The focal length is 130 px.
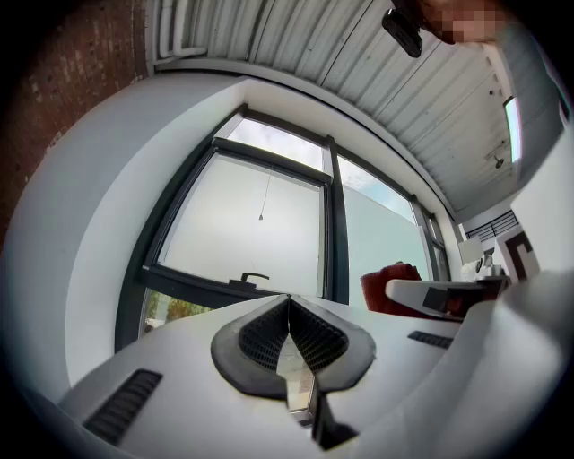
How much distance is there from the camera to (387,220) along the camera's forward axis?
1.184m

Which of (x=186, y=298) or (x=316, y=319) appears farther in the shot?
(x=186, y=298)

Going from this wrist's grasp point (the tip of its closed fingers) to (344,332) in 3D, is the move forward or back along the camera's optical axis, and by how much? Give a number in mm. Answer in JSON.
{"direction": "back", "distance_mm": 55}

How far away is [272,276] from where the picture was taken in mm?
643

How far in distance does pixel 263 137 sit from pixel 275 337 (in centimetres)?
131.9

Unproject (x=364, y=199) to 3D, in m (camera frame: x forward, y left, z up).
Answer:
(1.160, -0.719, 0.268)

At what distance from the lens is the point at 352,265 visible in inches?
31.83

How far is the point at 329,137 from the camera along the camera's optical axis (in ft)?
4.023

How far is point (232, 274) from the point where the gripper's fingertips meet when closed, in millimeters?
564

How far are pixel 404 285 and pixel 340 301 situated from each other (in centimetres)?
56.5

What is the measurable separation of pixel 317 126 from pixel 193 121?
1175 millimetres

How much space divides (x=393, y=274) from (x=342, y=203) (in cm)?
77.6

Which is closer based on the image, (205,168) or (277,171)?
(205,168)

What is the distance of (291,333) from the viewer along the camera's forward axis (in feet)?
0.323

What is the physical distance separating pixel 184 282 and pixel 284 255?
48.4 centimetres

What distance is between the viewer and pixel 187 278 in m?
0.445

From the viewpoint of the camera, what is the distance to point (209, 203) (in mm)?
668

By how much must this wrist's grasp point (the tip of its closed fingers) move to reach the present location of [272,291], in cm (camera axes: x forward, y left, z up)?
(47.6, 8.1, -24.3)

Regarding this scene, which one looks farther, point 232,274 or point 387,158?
point 387,158

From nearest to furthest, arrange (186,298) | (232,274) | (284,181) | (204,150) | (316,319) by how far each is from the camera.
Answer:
1. (316,319)
2. (186,298)
3. (232,274)
4. (204,150)
5. (284,181)

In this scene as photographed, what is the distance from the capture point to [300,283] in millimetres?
676

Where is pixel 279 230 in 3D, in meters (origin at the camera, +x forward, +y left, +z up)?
(0.752, 0.049, -0.017)

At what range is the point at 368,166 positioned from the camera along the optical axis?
1450 millimetres

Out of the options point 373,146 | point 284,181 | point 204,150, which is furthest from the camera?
point 373,146

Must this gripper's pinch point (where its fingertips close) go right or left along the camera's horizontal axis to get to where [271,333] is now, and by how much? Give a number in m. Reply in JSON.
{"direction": "left", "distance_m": 0.020}

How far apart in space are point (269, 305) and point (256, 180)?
84.5 centimetres

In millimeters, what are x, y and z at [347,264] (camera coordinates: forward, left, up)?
(685, -322, -197)
